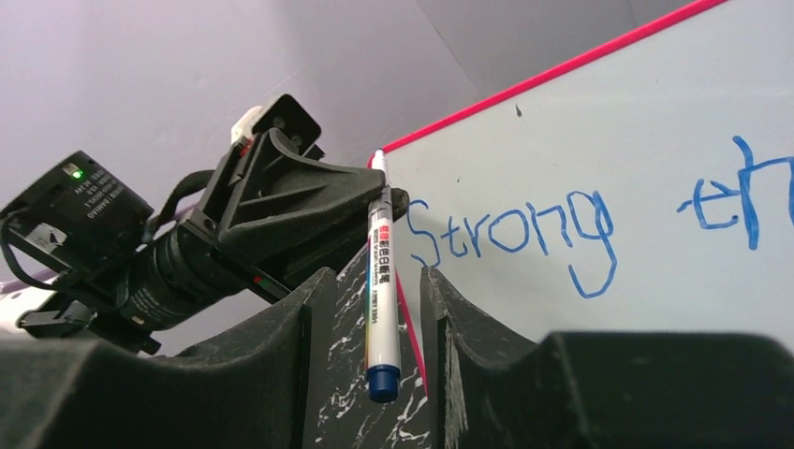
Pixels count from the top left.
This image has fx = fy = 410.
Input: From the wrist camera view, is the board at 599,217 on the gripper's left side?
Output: No
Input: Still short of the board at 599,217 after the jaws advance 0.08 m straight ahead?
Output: No
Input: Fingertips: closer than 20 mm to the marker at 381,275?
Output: Yes
